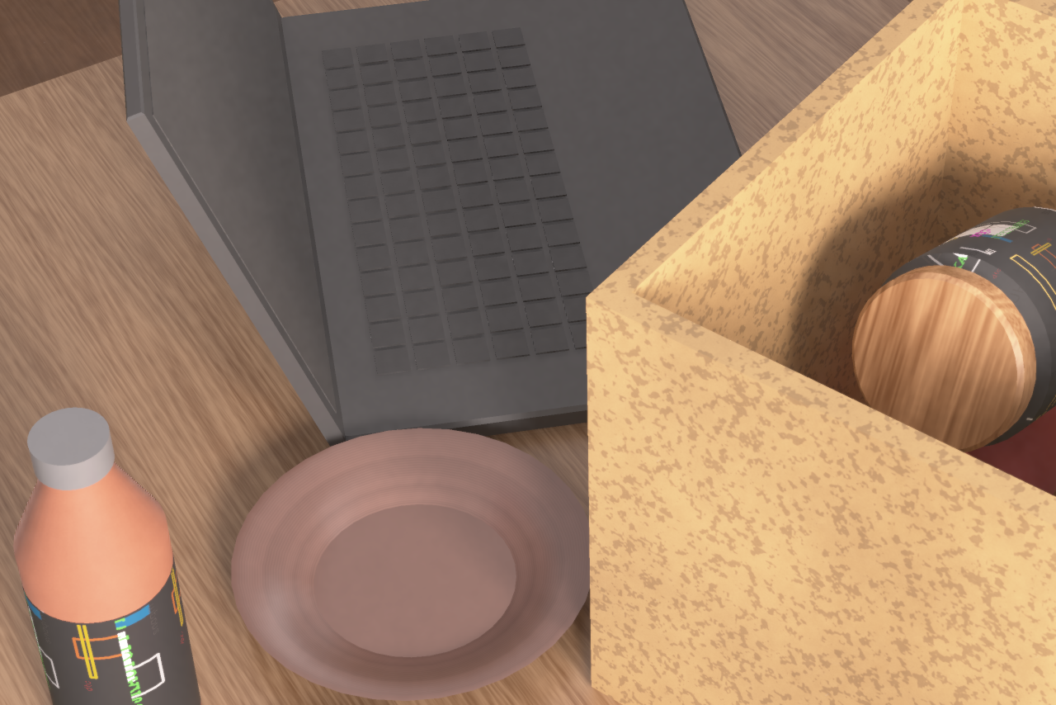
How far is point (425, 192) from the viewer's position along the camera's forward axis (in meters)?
1.23

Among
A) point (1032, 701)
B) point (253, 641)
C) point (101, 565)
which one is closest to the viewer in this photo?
point (1032, 701)

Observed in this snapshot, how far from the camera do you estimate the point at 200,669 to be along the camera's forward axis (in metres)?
1.02

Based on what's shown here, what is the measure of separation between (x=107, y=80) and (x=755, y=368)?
0.61 m

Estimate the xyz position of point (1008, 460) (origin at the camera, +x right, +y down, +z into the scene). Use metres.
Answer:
(0.199, 0.045, 0.993)

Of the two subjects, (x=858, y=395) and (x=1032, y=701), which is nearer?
(x=1032, y=701)

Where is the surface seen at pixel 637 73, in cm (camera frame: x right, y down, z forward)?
(5.9, -15.1, 130.2)

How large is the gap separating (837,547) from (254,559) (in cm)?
30.2

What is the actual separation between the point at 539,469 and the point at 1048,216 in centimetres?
25.4

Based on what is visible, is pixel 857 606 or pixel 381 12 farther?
pixel 381 12

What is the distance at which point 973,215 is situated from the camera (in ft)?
3.50

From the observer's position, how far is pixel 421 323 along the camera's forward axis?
115.9cm

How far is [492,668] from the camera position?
39.29 inches

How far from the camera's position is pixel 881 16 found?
1.35m

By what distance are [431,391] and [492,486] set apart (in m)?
0.07

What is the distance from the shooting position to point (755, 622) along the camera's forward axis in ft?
2.98

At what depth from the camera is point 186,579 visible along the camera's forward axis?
105.9 cm

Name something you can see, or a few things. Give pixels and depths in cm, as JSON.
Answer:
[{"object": "plate", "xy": [412, 564], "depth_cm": 105.7}, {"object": "bottle", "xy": [100, 574], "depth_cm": 89.2}]
